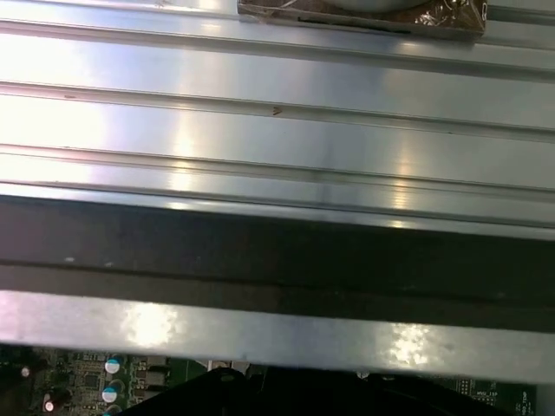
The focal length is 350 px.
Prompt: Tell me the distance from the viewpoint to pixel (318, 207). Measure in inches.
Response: 8.9in, roughly.

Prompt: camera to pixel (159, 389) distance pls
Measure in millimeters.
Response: Approximately 184mm.

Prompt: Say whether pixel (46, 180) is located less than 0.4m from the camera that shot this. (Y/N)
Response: Y.

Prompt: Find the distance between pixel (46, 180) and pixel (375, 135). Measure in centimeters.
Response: I get 21.6cm.

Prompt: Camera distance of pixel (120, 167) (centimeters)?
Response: Approximately 22.3cm.

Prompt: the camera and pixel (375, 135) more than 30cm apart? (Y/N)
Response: N.

